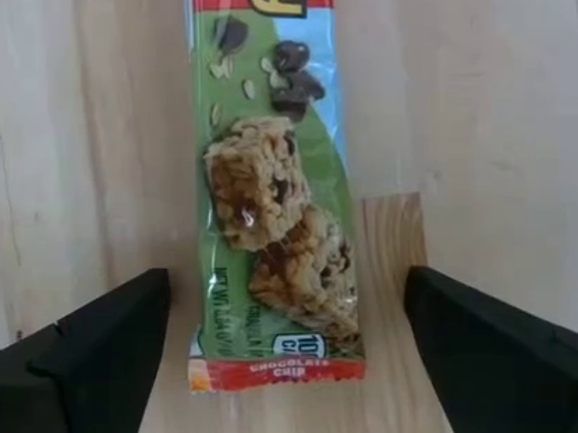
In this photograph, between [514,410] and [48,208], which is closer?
[514,410]

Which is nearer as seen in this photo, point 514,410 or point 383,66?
point 514,410

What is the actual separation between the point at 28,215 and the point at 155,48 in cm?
4.9

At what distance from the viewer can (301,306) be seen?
0.307ft

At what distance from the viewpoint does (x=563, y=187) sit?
10.7 cm

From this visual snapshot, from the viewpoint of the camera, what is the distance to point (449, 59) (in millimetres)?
104

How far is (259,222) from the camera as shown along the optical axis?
0.297 feet

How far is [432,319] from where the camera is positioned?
0.096 metres

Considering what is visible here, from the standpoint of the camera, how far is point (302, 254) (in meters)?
0.092

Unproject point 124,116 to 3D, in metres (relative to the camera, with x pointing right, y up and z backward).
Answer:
(-0.038, 0.023, -0.100)

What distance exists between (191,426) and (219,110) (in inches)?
2.87

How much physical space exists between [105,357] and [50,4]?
8.1 cm

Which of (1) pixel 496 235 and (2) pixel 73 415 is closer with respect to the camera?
(2) pixel 73 415

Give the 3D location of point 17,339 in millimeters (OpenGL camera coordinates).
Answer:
(-64, -29, -101)

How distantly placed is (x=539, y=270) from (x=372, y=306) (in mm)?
39

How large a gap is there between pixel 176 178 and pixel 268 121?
26 mm

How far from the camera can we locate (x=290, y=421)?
0.346 ft

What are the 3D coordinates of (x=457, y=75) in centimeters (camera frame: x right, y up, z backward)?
(3.8, 3.2, -10.4)

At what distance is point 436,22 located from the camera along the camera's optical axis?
103 mm

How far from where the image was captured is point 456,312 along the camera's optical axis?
0.087 m
